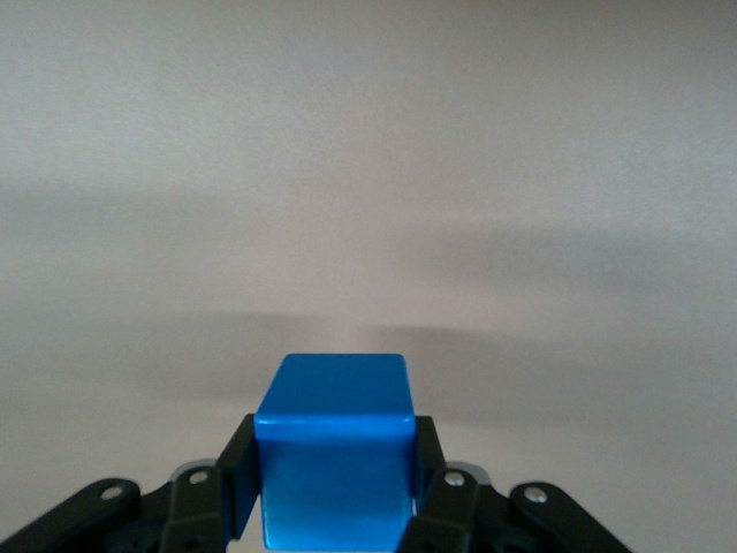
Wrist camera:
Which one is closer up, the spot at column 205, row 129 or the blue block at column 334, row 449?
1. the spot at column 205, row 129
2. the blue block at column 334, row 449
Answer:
2
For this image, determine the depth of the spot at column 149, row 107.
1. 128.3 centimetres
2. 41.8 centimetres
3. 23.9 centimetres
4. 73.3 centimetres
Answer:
3
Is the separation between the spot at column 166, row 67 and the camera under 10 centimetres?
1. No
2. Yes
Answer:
1
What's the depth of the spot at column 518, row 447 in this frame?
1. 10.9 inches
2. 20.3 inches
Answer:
1
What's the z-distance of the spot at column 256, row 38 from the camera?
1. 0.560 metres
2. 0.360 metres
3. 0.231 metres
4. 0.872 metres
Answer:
3
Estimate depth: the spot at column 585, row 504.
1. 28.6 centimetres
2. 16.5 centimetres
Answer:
1
